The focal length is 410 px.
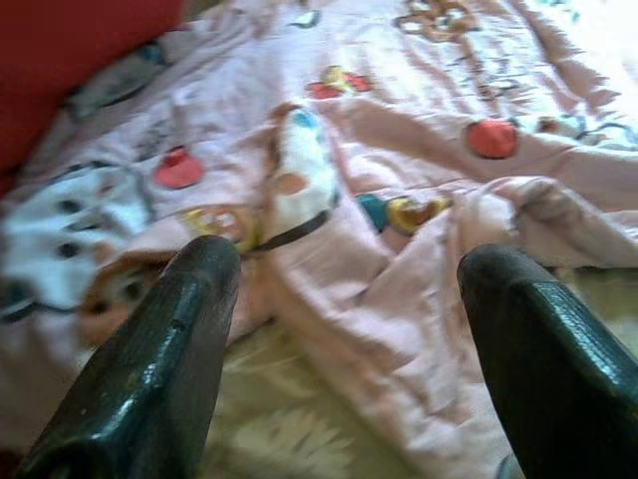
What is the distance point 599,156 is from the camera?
0.463 meters

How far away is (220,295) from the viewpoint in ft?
0.283

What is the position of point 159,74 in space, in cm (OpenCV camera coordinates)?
(-26.5, -26.6, 63.5)

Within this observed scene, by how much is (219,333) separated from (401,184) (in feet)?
1.277

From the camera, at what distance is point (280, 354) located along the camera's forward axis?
0.366 m

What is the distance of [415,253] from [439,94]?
1.170ft

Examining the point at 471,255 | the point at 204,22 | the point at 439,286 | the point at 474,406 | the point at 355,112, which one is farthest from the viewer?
the point at 204,22

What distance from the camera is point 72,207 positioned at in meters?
0.431

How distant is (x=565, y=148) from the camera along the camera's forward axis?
1.529ft

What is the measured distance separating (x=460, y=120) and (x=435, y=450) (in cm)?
36.2

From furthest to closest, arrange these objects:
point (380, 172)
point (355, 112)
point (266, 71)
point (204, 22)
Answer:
1. point (204, 22)
2. point (266, 71)
3. point (355, 112)
4. point (380, 172)

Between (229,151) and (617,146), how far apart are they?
0.476 metres

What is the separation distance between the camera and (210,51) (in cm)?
65.2

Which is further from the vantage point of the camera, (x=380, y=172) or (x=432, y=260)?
(x=380, y=172)

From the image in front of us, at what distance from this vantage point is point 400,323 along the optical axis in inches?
14.21

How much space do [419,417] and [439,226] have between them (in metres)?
0.180

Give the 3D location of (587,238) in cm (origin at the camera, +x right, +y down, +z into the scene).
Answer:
(26.8, -0.3, 40.5)

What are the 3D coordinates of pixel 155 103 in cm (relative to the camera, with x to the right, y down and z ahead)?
(-23.1, -18.7, 54.1)

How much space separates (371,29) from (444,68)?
172mm

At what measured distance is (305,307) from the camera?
340 mm

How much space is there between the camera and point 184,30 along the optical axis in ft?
2.257

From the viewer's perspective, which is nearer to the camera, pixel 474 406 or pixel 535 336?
pixel 535 336

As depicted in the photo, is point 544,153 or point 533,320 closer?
point 533,320
